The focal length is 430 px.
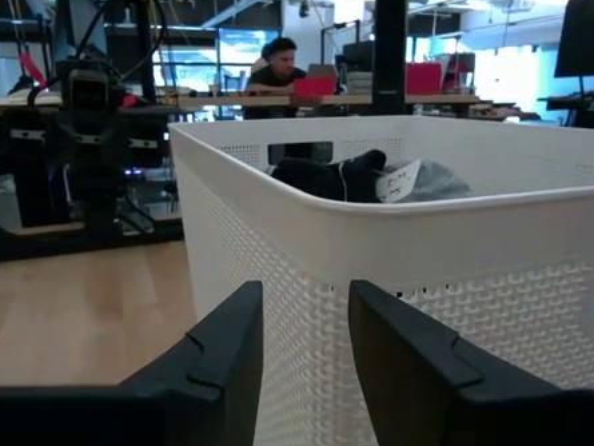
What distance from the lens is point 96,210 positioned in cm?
69.2

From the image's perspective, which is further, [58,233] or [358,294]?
[58,233]

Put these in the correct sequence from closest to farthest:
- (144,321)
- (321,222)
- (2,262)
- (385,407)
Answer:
(385,407) < (321,222) < (144,321) < (2,262)

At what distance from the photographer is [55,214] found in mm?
1061

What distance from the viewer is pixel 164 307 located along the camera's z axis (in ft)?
1.677

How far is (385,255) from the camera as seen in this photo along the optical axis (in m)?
0.120

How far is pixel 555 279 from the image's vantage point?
149 millimetres

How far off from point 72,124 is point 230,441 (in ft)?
1.812

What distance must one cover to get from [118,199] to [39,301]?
0.271m

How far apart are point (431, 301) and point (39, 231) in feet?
2.474

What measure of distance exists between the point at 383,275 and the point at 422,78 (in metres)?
2.704

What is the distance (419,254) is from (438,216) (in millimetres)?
11

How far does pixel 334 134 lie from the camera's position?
1.439 ft

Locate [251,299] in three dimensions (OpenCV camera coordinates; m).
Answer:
(-0.010, 0.016, 0.093)

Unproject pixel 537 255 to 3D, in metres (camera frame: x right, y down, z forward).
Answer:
(0.075, 0.010, 0.142)

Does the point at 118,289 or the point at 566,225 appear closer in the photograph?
the point at 566,225

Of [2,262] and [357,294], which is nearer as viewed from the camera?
[357,294]

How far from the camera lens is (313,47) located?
5052mm

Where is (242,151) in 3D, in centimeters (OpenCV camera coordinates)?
(-5.2, -6.7, 40.2)

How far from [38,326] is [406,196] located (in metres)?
0.418

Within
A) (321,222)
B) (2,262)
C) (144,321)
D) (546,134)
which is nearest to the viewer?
(321,222)

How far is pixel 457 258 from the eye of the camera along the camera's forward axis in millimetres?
129

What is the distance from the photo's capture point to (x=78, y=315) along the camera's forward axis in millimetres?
488
